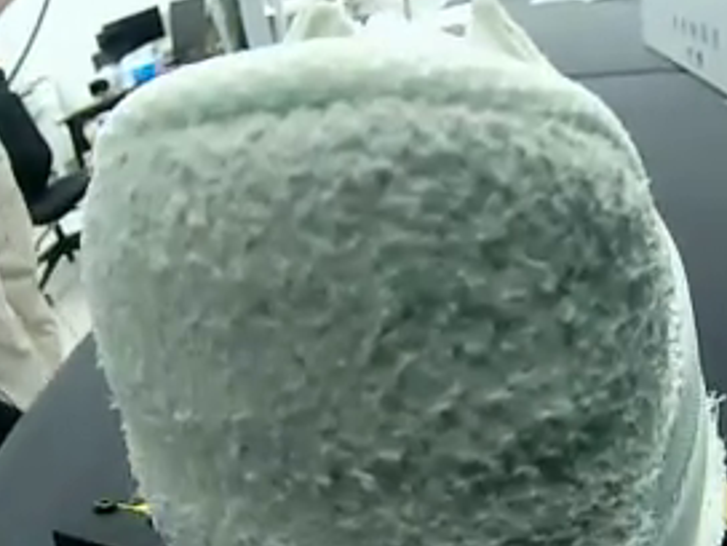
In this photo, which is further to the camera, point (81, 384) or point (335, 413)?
point (81, 384)

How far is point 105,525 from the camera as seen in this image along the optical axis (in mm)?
77

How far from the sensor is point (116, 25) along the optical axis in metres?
3.798

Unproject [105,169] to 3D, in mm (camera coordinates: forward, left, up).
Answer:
(47, 24, 9)

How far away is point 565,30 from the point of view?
733 millimetres

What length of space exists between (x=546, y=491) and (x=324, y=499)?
20 mm

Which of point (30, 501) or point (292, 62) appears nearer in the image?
point (292, 62)

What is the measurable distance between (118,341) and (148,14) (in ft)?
15.130

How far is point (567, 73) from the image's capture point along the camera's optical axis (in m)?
0.497

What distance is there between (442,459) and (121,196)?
0.035 meters

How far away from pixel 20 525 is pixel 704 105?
467 millimetres

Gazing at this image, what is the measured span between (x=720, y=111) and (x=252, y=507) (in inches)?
15.97

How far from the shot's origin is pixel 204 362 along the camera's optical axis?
0.153ft

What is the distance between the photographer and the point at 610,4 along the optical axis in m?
0.972

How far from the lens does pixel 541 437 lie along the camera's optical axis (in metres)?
0.045

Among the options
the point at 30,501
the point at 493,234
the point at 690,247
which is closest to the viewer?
the point at 493,234

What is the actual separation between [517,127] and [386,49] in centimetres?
1.2

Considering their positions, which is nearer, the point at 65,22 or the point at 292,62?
the point at 292,62

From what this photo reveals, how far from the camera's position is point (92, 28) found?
13.434 ft

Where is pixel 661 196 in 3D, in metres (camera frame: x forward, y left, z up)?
(0.245, -0.142, 0.038)

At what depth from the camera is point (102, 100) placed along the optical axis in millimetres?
1771

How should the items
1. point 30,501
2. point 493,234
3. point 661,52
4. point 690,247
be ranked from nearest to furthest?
point 493,234 → point 30,501 → point 690,247 → point 661,52

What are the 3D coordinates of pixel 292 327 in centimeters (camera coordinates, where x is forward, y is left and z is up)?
(4.4, 0.6, -0.4)
